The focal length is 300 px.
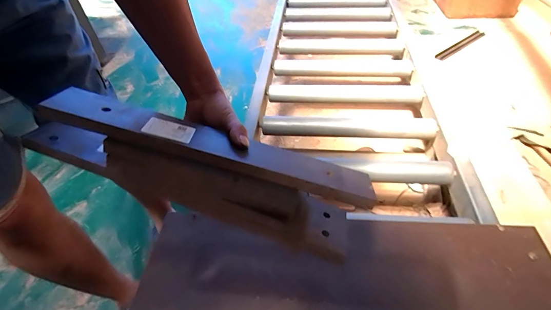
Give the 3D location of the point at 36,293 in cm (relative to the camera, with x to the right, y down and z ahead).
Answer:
(-66.9, 38.7, 84.9)

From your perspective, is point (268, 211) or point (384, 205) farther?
point (384, 205)

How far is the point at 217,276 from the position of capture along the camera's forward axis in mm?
570

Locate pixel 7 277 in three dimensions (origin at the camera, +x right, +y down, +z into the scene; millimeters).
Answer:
(-800, 365, 904)

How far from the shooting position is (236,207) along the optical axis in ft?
1.288

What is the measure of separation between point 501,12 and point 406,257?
84.78 inches

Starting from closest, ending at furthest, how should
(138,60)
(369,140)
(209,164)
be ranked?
(209,164) < (369,140) < (138,60)

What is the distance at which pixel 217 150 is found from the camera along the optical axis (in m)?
0.389

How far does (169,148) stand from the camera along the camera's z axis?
380mm

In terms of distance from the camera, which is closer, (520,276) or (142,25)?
(142,25)

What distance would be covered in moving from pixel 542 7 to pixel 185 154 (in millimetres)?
2612

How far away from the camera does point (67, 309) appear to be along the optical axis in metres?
0.819

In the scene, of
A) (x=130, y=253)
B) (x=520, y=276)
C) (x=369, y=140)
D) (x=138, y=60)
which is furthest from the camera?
(x=138, y=60)

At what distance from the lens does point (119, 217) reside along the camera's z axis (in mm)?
1008

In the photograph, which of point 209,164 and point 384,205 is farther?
point 384,205

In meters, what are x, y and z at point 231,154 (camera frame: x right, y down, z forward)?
(-0.057, 0.000, 0.393)

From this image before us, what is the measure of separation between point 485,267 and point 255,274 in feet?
1.390

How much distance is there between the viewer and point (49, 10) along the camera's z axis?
1.566 feet

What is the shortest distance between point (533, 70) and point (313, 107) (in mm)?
1122

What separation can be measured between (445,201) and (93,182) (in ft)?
3.912

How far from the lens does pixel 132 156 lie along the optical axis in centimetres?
37.7

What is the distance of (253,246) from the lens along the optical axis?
2.023ft

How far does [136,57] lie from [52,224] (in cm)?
140.6
